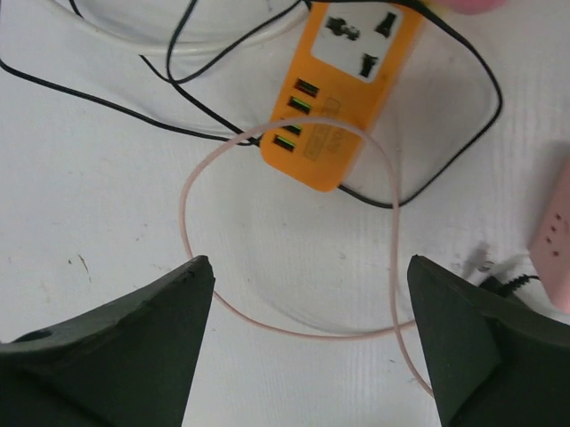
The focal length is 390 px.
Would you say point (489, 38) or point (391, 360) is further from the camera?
point (391, 360)

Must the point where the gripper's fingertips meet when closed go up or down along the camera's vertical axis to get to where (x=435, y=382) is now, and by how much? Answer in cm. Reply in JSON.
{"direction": "down", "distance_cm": 3.3}

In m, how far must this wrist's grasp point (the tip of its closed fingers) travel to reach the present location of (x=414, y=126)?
0.10

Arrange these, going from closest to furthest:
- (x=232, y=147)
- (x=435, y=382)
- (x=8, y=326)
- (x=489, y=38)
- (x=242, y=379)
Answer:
(x=435, y=382) < (x=489, y=38) < (x=232, y=147) < (x=242, y=379) < (x=8, y=326)

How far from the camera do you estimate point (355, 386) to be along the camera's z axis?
0.881ft

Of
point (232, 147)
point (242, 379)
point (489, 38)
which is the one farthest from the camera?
point (242, 379)

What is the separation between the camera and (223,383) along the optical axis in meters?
0.32

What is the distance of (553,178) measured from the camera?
0.19 metres

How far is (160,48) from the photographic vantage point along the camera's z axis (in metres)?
0.23

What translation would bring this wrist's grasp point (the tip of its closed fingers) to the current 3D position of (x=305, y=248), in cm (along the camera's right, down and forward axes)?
(0.4, 0.4, 10.0)

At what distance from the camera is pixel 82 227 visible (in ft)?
1.03

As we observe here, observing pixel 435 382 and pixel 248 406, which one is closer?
pixel 435 382

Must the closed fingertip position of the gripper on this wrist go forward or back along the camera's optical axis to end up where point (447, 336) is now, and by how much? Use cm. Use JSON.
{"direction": "back", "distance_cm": 4.6}

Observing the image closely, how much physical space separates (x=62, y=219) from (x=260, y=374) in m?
0.20

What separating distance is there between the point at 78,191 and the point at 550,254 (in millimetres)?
315

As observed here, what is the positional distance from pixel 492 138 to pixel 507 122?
10 mm

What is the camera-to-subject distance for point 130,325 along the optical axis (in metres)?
0.09

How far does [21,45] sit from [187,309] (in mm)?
260

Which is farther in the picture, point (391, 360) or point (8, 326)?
point (8, 326)

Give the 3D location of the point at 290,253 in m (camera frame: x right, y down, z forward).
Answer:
(0.004, 0.026, 0.254)

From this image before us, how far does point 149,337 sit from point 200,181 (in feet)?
0.58

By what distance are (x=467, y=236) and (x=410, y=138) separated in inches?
2.58

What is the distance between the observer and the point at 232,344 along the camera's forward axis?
30.3cm

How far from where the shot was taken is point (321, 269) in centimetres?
24.9

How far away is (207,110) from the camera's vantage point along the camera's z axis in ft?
0.79

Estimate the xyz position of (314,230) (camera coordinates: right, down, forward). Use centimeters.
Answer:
(1.9, 1.1, 24.4)

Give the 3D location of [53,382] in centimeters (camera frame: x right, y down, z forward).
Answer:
(-3.5, 2.6, 6.0)
